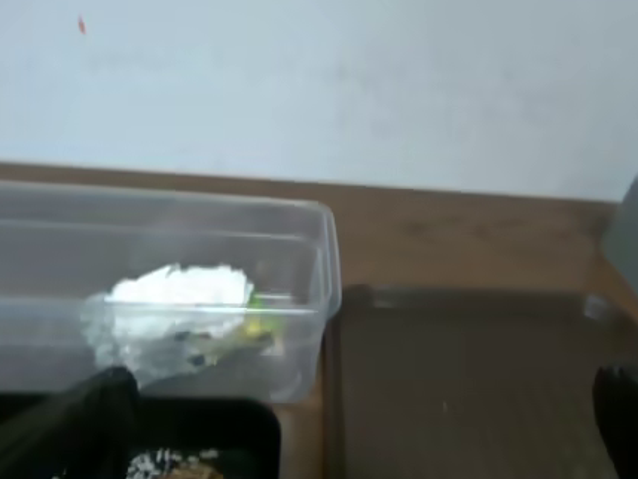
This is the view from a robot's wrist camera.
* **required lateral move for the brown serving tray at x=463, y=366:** Right
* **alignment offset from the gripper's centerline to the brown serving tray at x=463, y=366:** 8 cm to the right, 21 cm down
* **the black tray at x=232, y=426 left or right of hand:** Left
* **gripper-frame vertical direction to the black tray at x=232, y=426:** Down
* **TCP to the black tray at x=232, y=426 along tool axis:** 15 cm
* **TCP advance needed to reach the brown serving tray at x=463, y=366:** 24 cm
